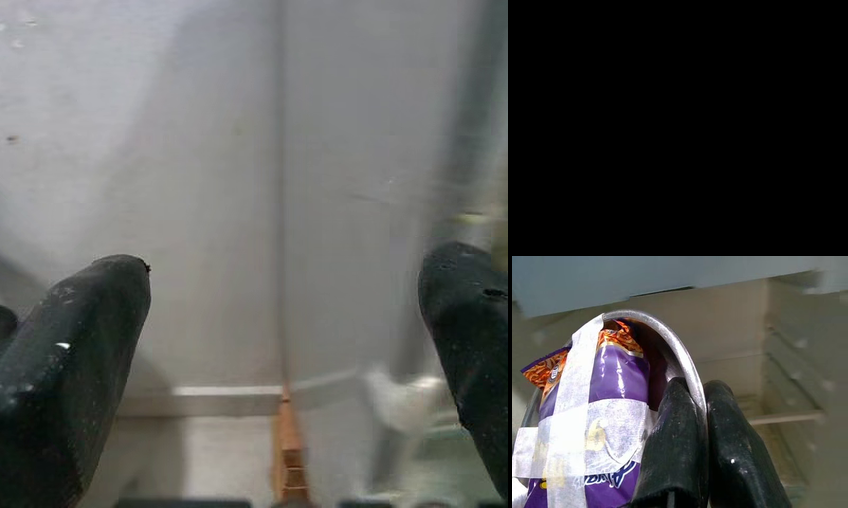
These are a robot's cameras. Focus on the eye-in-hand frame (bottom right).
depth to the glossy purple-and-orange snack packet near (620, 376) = 10.8 cm
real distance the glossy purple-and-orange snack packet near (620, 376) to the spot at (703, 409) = 5.3 cm
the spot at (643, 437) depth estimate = 9.6 cm
